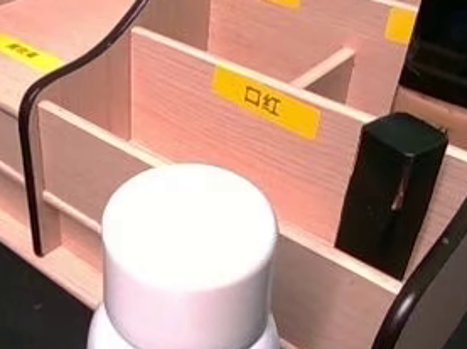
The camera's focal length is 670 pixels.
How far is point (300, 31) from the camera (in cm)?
30.9
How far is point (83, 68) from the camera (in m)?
0.287
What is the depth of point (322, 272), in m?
0.204
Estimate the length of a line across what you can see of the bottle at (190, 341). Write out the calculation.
Real size ≈ 3.9 cm
Edge pixels: (88, 341), (277, 341)
Size in the image = 277 − 88 = 189 px
